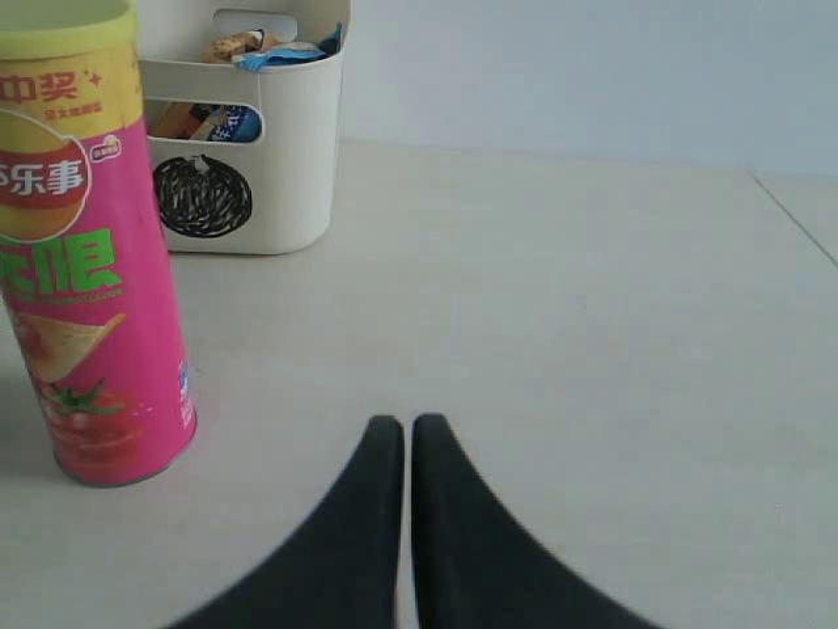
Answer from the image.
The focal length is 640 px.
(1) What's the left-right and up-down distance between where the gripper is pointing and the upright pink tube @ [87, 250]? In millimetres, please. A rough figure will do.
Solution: 120 mm to the left; 1 mm up
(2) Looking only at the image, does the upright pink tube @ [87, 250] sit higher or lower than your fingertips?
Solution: higher
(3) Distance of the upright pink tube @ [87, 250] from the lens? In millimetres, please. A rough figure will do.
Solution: ~240 mm
